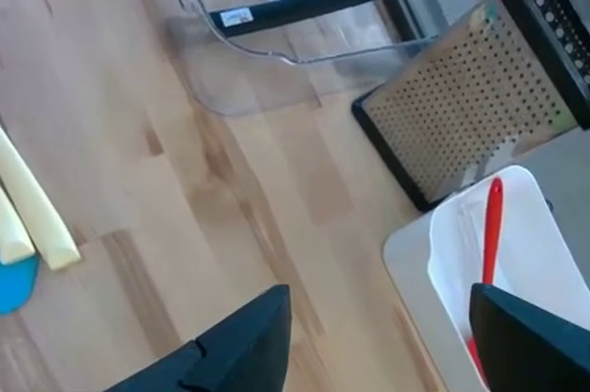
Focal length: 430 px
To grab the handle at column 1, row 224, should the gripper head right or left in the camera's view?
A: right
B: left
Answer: B
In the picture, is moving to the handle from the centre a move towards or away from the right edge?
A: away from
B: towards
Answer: A
